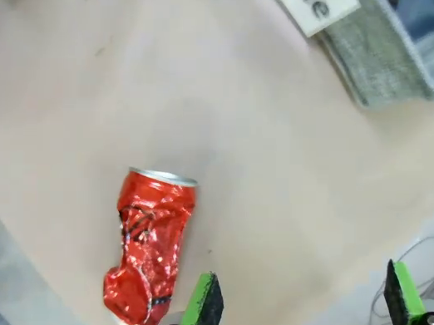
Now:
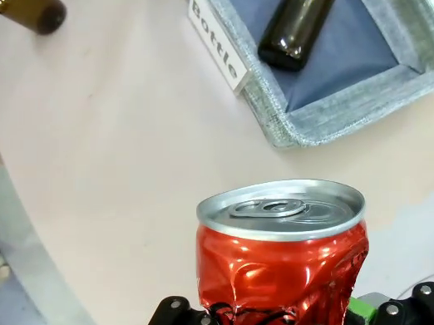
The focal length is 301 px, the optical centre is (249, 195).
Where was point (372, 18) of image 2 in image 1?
out of view
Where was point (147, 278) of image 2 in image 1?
hidden
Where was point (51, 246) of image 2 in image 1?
[58, 278]
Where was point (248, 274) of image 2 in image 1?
moved
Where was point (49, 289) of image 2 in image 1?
[31, 313]
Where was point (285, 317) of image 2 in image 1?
moved
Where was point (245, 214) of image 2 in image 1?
moved
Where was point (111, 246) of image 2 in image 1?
hidden
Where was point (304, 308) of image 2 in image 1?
moved
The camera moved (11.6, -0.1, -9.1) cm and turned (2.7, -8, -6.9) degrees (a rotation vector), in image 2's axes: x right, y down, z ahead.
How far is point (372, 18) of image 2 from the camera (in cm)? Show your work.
Match in image 1: out of view, so can't triangulate
Depth ≈ 31.3 cm
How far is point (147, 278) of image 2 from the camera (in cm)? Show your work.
Match in image 1: hidden, so can't triangulate
Depth ≈ 35.5 cm
